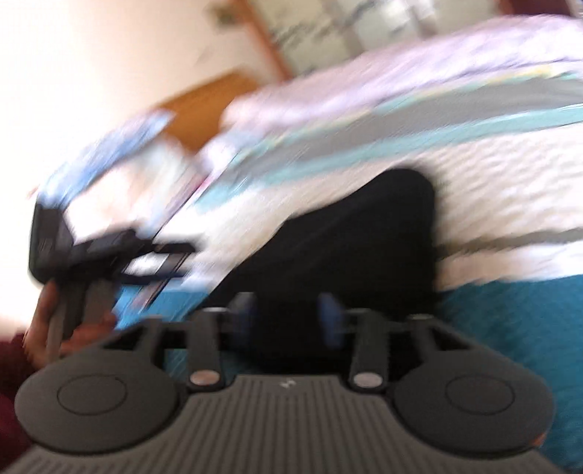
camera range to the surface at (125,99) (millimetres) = 1163
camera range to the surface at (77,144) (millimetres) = 980
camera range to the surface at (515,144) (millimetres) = 283
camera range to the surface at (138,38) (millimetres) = 1174
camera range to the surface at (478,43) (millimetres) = 614
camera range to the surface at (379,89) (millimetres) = 899
